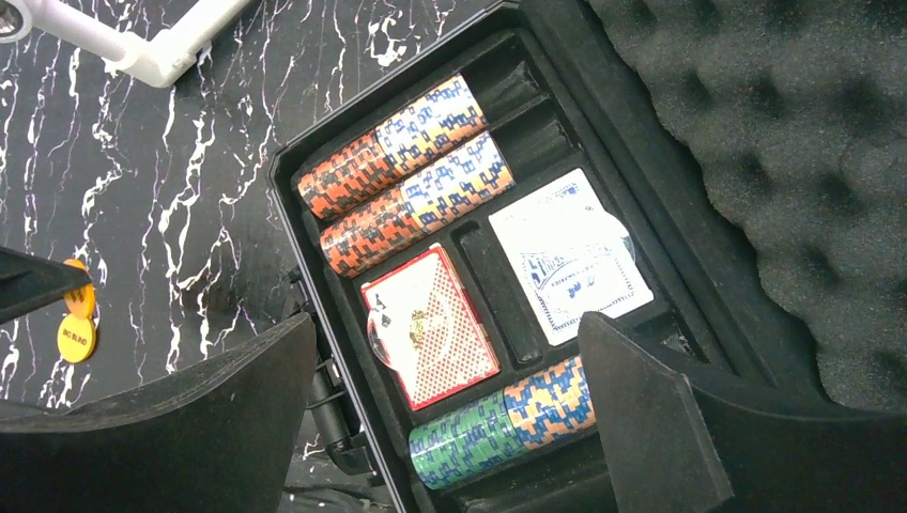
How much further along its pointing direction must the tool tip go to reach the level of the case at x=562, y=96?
Approximately 17.1 cm.
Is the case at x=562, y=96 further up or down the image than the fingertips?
Up.
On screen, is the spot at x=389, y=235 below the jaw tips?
No.
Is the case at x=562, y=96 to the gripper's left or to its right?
Right.
